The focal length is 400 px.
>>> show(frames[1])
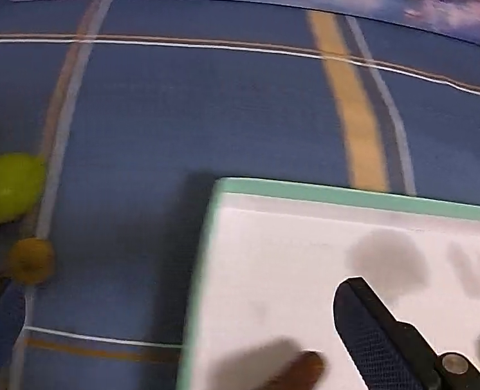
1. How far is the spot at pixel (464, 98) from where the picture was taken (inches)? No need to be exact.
13 inches
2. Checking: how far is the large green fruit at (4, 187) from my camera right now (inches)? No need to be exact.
7 inches
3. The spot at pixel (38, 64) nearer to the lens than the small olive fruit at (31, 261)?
nope
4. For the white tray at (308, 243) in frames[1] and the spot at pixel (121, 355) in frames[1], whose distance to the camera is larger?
the white tray at (308, 243) in frames[1]
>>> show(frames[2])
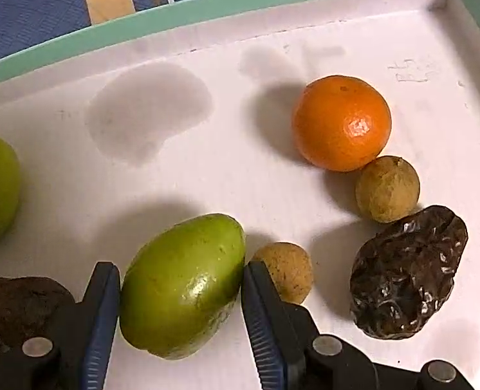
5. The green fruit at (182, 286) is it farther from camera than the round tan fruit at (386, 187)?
nope
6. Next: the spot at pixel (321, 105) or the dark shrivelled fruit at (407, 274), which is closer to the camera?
the dark shrivelled fruit at (407, 274)
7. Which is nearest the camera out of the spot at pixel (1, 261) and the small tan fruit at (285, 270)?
the small tan fruit at (285, 270)
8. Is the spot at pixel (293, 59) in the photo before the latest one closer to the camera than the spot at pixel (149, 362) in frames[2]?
nope
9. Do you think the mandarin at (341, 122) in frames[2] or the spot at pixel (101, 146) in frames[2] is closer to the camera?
the mandarin at (341, 122) in frames[2]
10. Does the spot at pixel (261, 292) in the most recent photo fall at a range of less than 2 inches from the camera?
nope
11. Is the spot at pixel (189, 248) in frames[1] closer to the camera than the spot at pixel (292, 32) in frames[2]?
nope
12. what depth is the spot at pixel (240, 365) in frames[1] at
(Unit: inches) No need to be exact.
7 inches
